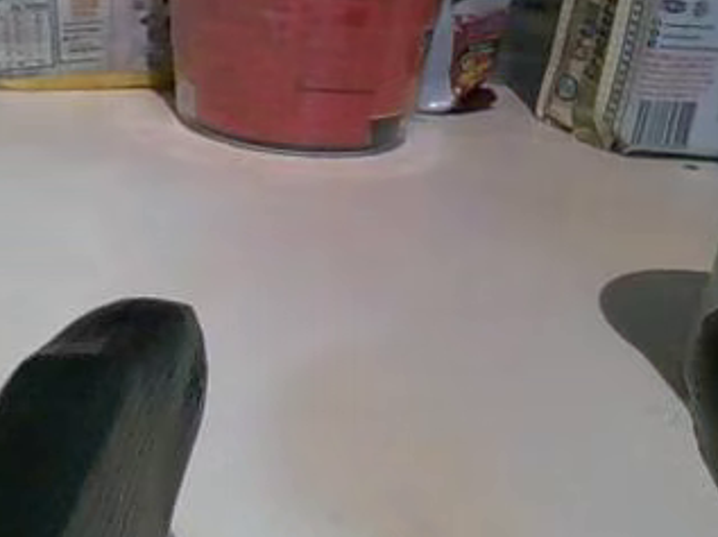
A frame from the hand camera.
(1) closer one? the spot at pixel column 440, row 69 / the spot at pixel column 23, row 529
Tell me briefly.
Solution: The spot at pixel column 23, row 529, I think.
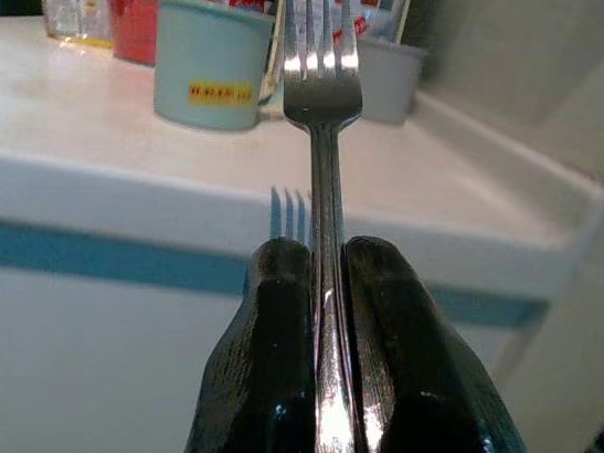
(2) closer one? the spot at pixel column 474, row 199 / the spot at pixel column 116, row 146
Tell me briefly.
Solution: The spot at pixel column 116, row 146, I think.
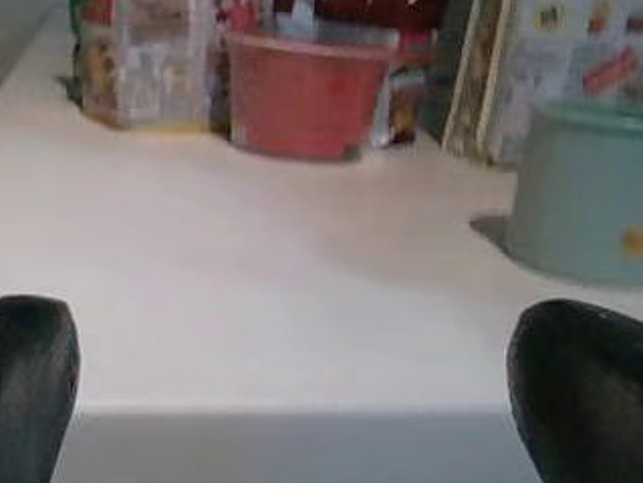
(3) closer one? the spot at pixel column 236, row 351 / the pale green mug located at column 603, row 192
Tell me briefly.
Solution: The spot at pixel column 236, row 351, I think.
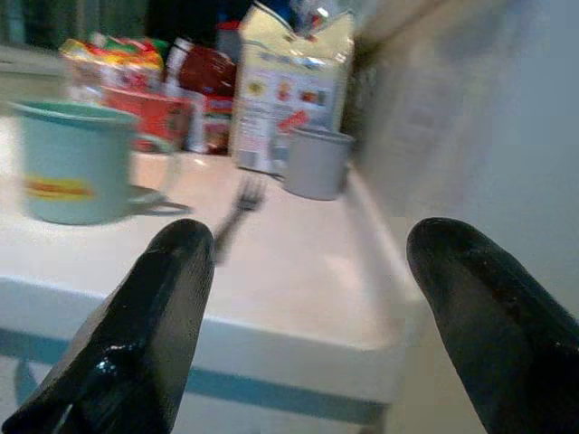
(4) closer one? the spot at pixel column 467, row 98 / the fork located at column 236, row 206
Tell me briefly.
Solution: The spot at pixel column 467, row 98, I think.
